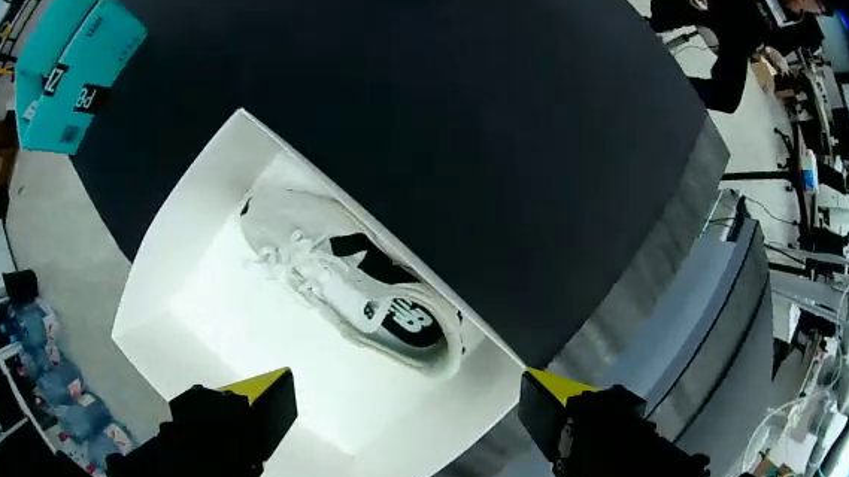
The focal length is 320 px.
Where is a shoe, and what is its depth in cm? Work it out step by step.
Position in the image: (303, 236)
Edges: (324, 314), (381, 251)
Apparent span = √((381 - 324)² + (314 - 251)²) = 85 px
Physical span ≈ 8.8 cm
Distance = focal length · physical span / apparent span = 320 · 8.8 / 85 = 33.1 cm
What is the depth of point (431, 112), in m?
0.373
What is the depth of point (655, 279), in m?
0.431
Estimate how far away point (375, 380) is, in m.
0.408
